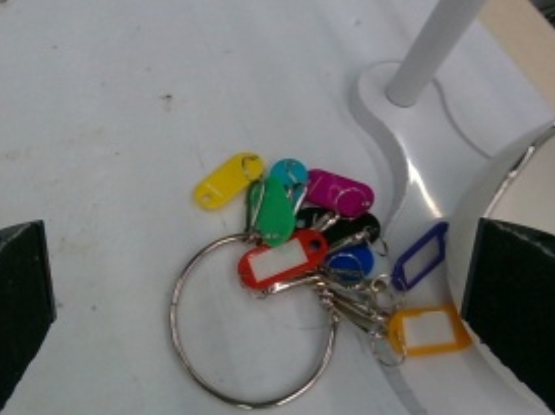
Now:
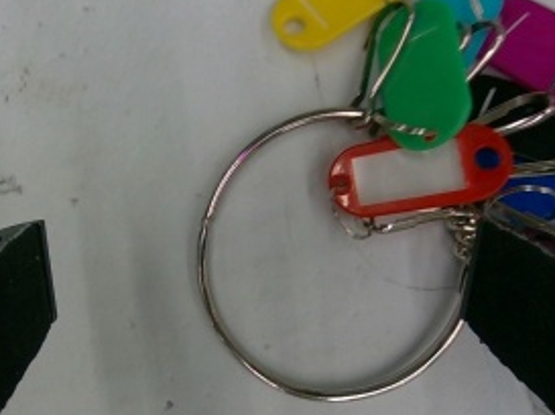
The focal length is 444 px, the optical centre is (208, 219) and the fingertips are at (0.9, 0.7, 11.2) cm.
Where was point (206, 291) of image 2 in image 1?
[178, 348]
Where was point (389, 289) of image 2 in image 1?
[288, 332]
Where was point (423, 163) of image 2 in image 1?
[285, 253]
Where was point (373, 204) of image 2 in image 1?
[264, 279]
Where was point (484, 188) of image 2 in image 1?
[317, 259]
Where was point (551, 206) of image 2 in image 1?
[355, 263]
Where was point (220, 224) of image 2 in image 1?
[181, 307]
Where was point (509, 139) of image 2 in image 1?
[322, 233]
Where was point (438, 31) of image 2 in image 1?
[276, 190]
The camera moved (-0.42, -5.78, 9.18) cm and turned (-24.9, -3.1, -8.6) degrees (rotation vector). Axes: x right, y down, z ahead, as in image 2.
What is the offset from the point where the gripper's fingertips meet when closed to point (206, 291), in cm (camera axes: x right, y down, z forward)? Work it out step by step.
In image 1: (178, 348)
Lens distortion: small
Without the rotation = (178, 348) rotated by (24.9, 3.1, 8.6) degrees = (199, 148)
Disparity in y = 148 - 291 = -143 px
Pixels from centre = 148 - 219 = -71 px
Depth = (focal length * move down - pixels from centre * move ahead) / disparity = (444 * (-5.78) - (-71) * 9.18) / (-143) = (-2566.32 - (-651.78)) / (-143) = -1914.54 / (-143) = 13.4 cm
Right of the camera = (x - centre x) * depth / focal length = (206 - 208) * 13.4 / 444 = -0.1 cm
Down from the camera = (y - centre y) * depth / focal length = (291 - 219) * 13.4 / 444 = 2.2 cm
Offset = (right, down, depth) - fingertips = (-0.1, 2.2, 13.4) - (0.9, 0.7, 11.2) = (-1.0, 1.5, 2.2) cm
Would the fingertips close on that exact spot? no
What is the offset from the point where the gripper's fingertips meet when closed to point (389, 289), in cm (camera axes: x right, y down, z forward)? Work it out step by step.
In image 1: (288, 332)
Lens distortion: small
Without the rotation = (288, 332) rotated by (24.9, 3.1, 8.6) degrees = (308, 149)
Disparity in y = 149 - 289 = -140 px
Pixels from centre = 149 - 219 = -70 px
Depth = (focal length * move down - pixels from centre * move ahead) / disparity = (444 * (-5.78) - (-70) * 9.18) / (-140) = (-2566.32 - (-642.6)) / (-140) = -1923.72 / (-140) = 13.7 cm
Right of the camera = (x - centre x) * depth / focal length = (389 - 208) * 13.7 / 444 = 5.6 cm
Down from the camera = (y - centre y) * depth / focal length = (289 - 219) * 13.7 / 444 = 2.2 cm
Offset = (right, down, depth) - fingertips = (5.6, 2.2, 13.7) - (0.9, 0.7, 11.2) = (4.7, 1.5, 2.5) cm
Would the fingertips close on that exact spot? no
